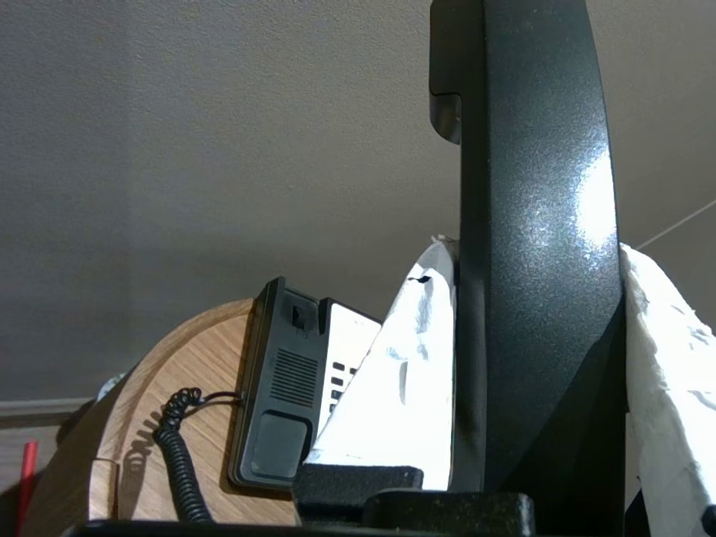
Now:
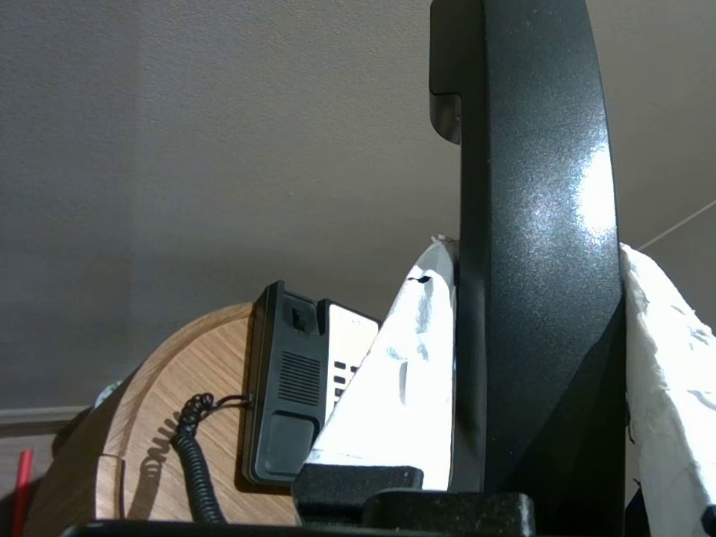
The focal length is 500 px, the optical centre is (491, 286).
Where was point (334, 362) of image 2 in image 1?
[332, 363]
